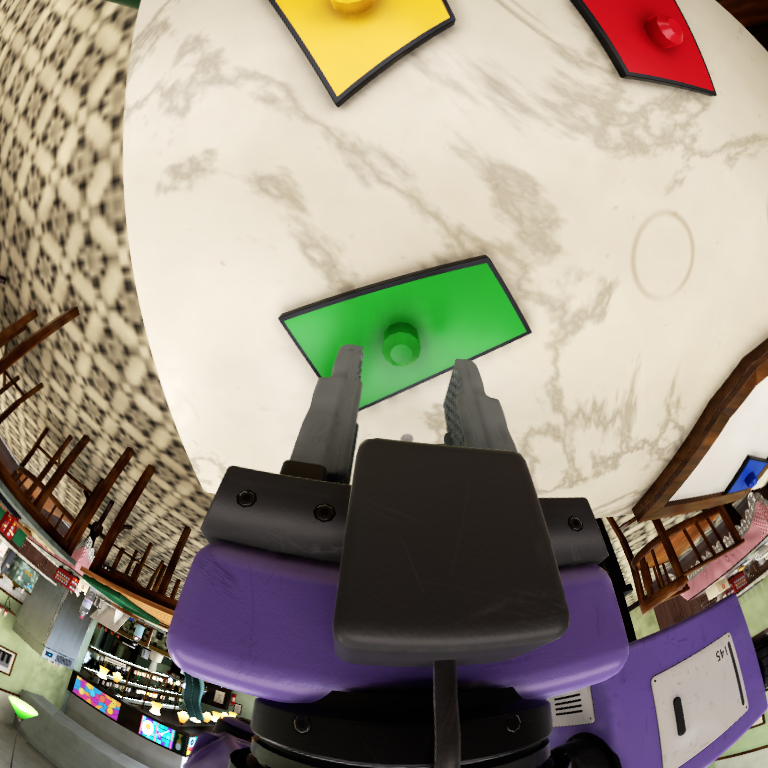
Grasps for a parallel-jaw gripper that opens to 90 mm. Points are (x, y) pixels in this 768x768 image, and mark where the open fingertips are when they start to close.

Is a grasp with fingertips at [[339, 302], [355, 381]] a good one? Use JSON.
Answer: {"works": false, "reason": "misses"}

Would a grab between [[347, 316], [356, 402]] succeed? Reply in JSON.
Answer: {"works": false, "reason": "misses"}

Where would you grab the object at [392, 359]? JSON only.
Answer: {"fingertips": [[363, 340], [438, 342]]}

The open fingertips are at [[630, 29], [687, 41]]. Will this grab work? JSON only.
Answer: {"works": true}

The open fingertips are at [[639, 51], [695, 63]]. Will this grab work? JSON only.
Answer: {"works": false, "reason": "slips"}

